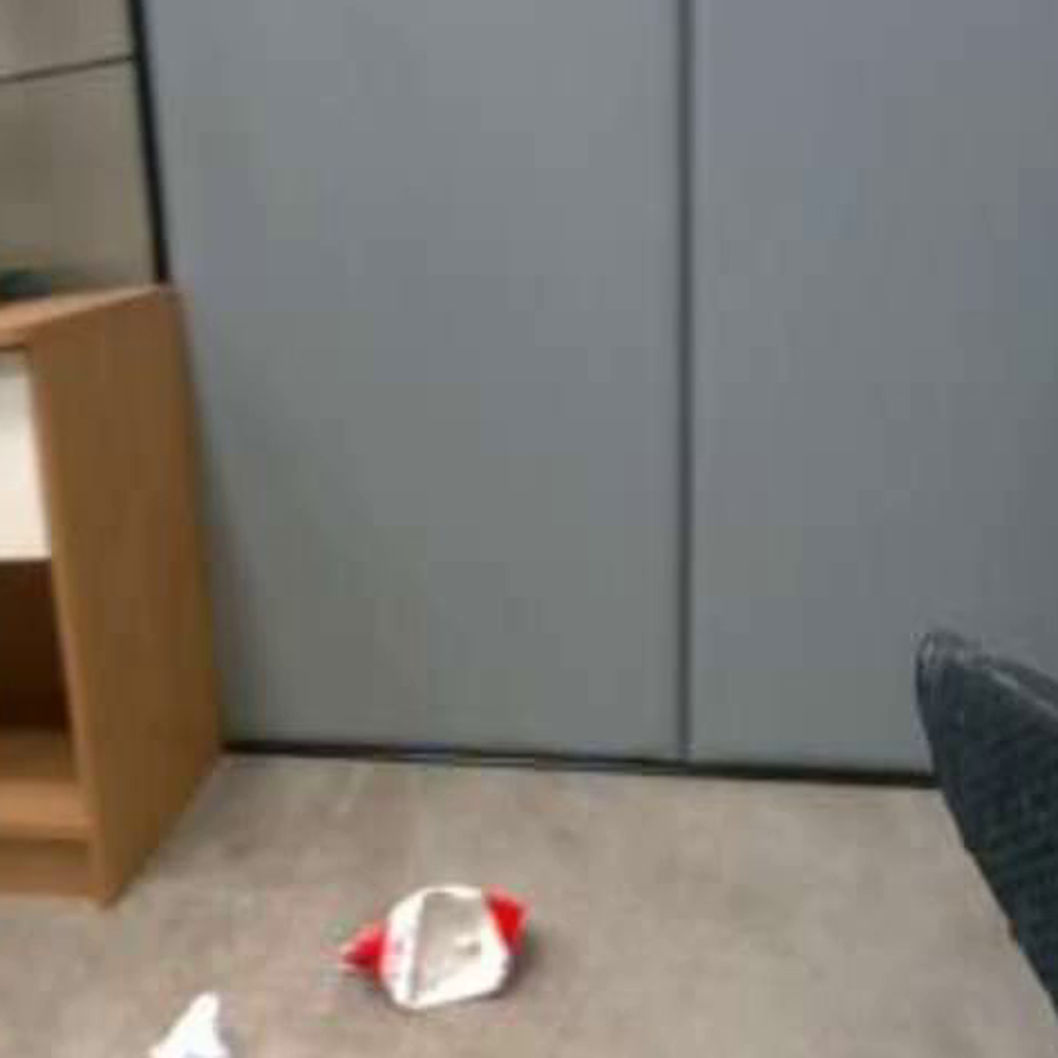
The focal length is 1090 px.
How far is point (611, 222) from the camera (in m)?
1.092
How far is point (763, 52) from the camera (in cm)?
101.4
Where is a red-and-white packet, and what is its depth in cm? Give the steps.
Location: (444, 947)
Edges: (344, 964), (522, 929)
Span in pixels = √((522 − 344)² + (964 − 929)²) = 181 px
Actual span ≈ 15.2 cm
Distance from the camera = focal length × actual span ÷ span in pixels = 1090 × 15.2 ÷ 181 = 91.5 cm
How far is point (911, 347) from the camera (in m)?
1.037
